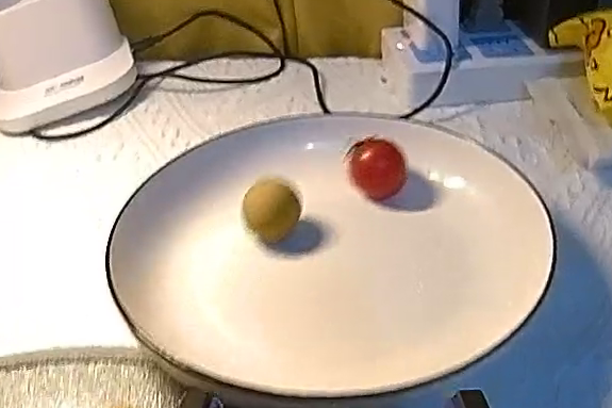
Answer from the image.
Depth to the small yellow-green fruit at (273, 209), please. Give it in mm.

Somewhere near 283 mm.

the white plate at (379, 300) how wide
Give it in mm.

Close to 173 mm.

How much is the distance from the cherry tomato at (373, 161) to the white plate at (379, 300)? Give it in mm.

Best guess: 70 mm.

